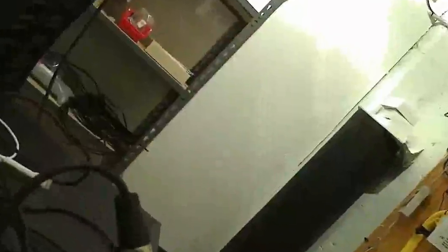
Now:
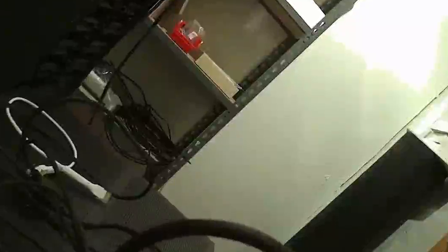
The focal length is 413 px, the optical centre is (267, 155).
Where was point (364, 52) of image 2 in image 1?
[314, 33]
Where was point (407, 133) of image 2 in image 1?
[359, 111]
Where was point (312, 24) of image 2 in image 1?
[259, 8]
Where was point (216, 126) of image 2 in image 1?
[170, 113]
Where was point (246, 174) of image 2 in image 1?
[205, 159]
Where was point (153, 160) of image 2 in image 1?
[109, 149]
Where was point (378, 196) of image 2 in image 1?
[334, 172]
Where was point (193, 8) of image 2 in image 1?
out of view
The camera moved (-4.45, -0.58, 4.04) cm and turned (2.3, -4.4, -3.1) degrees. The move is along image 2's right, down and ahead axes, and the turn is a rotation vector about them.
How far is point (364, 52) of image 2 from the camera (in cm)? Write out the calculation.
In image 1: (314, 33)
Lens distortion: small
With the camera's turn undone = (314, 33) rotated by (-2.3, 4.4, 3.1) degrees = (352, 53)
Disparity in x = 352 - 364 = -12 px
Pixels from centre = 352 - 267 = 85 px
Depth = (focal length · move right - pixels from centre · move ahead) / disparity = (413 · (-4.45) - 85 · 4.04) / (-12) = (-1837.85 - 343.4) / (-12) = -2181.25 / (-12) = 181.8 cm
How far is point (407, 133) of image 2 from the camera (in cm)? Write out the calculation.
In image 1: (359, 111)
Lens distortion: small
With the camera's turn undone = (359, 111) rotated by (-2.3, 4.4, 3.1) degrees = (394, 133)
Disparity in x = 394 - 407 = -13 px
Pixels from centre = 394 - 267 = 127 px
Depth = (focal length · move right - pixels from centre · move ahead) / disparity = (413 · (-4.45) - 127 · 4.04) / (-13) = (-1837.85 - 513.08) / (-13) = -2350.93 / (-13) = 180.8 cm
